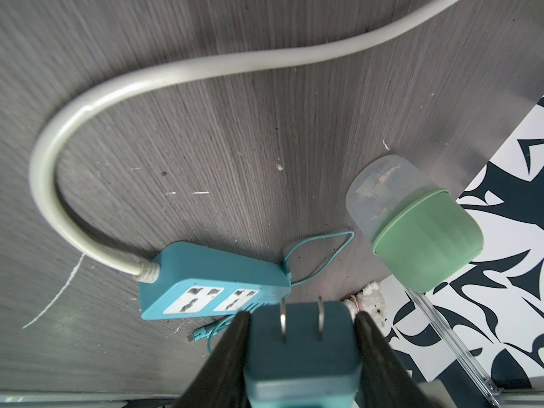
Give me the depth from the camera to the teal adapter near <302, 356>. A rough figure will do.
~3 in
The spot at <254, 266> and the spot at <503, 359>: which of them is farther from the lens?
the spot at <503, 359>
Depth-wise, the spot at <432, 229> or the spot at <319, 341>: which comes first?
the spot at <319, 341>
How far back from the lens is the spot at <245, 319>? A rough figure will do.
~3 in
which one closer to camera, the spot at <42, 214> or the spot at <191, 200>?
the spot at <42, 214>
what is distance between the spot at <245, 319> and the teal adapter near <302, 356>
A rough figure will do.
~1 in
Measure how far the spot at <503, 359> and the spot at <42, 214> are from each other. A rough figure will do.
~39 in
